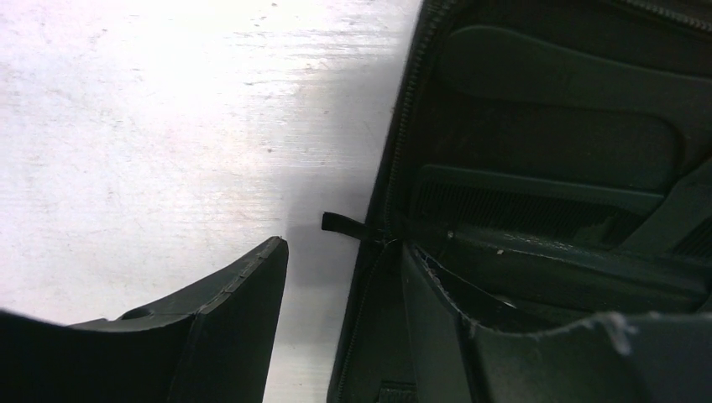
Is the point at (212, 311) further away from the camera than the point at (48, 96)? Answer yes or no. no
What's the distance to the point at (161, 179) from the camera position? approx. 0.153m
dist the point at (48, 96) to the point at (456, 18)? approx. 0.159m
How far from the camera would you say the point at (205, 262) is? approx. 0.165m
